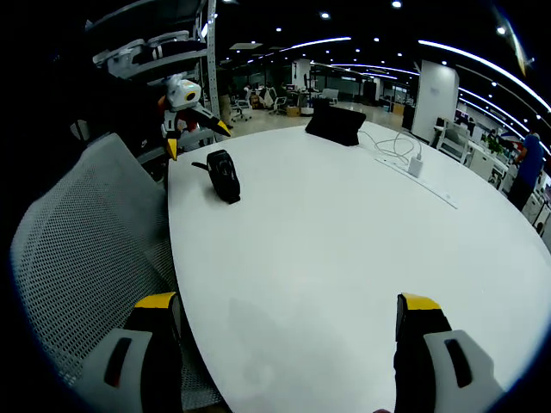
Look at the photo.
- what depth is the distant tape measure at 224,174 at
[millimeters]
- 318mm
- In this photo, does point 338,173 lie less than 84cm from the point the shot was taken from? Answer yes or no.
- Yes
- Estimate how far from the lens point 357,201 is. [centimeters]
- 34.1cm
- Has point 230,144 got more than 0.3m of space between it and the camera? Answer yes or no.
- Yes
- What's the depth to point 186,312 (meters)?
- 0.178m
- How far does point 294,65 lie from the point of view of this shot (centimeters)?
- 487.0cm
